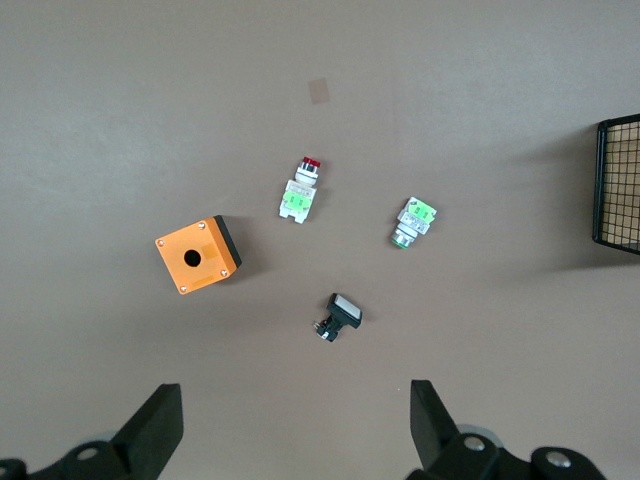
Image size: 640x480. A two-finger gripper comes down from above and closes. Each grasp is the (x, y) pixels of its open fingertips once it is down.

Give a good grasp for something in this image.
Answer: [[319, 294], [365, 327]]

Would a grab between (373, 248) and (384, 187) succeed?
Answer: No

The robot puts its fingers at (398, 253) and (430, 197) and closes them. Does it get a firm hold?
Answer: Yes

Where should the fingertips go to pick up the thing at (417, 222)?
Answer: [[390, 211], [427, 234]]

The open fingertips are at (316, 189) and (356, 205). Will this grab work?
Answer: No

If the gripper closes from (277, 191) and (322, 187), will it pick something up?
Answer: Yes

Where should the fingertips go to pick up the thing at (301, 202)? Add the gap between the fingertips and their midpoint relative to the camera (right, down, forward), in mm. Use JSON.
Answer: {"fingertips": [[281, 181], [322, 197]], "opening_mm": 57, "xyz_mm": [-27, -72, 511]}

